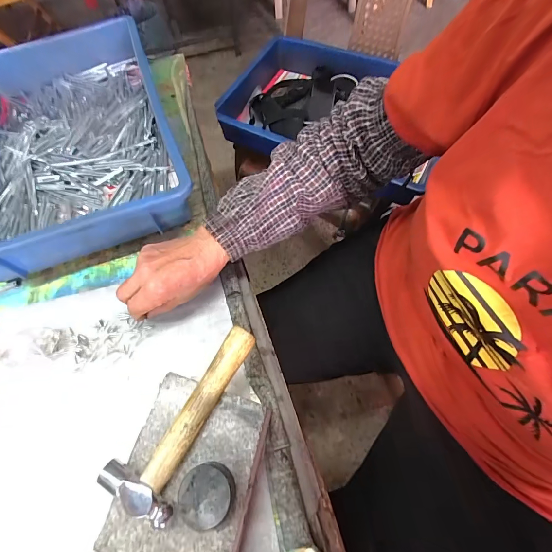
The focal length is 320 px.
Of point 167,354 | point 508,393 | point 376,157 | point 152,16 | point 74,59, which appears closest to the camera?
point 508,393

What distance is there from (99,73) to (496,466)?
2.667ft

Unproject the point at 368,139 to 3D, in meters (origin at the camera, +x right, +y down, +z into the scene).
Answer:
(0.091, -0.136, 0.311)

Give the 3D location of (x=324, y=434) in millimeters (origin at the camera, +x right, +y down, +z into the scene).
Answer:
(118, 391, 827)

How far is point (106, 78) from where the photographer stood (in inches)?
21.75

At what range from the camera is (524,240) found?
204mm

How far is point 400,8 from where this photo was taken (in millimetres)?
609

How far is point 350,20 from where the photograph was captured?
1.497 m

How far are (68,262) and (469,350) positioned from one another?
45.2 cm

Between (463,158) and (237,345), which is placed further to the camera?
(237,345)

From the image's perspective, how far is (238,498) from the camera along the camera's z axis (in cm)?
24.9

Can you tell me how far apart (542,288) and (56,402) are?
44.2 cm

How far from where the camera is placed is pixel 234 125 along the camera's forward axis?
1.936 ft

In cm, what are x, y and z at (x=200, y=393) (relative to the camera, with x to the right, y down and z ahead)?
(-6.3, 9.5, 26.5)

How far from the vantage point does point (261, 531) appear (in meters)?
0.290

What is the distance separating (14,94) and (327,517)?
0.803 metres

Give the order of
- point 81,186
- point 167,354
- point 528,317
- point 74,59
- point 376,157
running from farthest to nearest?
point 74,59
point 81,186
point 167,354
point 376,157
point 528,317

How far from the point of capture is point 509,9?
0.575 ft

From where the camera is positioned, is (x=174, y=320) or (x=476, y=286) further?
(x=174, y=320)

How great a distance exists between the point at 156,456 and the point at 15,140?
0.533 meters

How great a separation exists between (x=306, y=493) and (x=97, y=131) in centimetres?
55.8

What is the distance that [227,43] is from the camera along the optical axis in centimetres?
166.2

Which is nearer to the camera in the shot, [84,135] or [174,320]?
[174,320]
